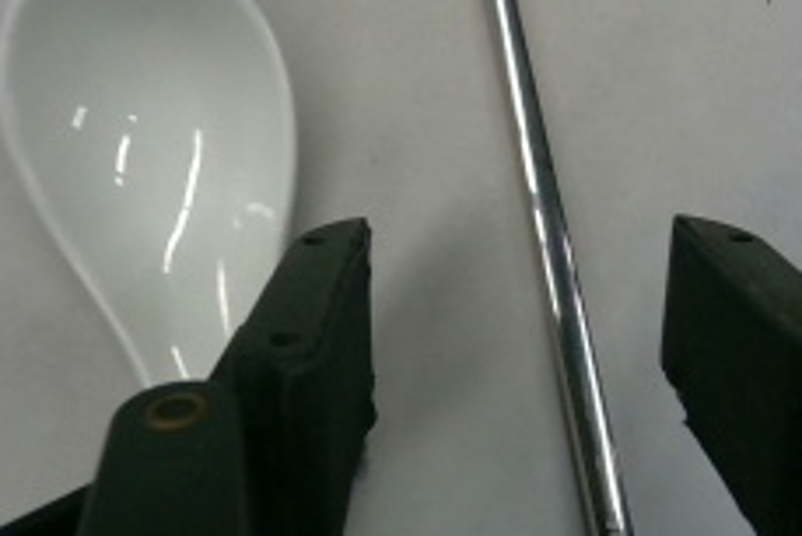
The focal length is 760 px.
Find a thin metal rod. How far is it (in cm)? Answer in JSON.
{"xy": [611, 530], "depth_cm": 13.3}
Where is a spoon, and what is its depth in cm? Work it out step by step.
Position in the image: (141, 78)
Edge pixels: (37, 209), (284, 86)
Apparent size = √((284 - 37)² + (209 - 86)²) = 276 px
Actual size ≈ 4.3 cm
Depth = focal length · actual size / apparent size = 760 · 4.3 / 276 = 11.8 cm
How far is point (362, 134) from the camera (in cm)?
13.5
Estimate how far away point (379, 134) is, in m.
0.14
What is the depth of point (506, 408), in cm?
13.3
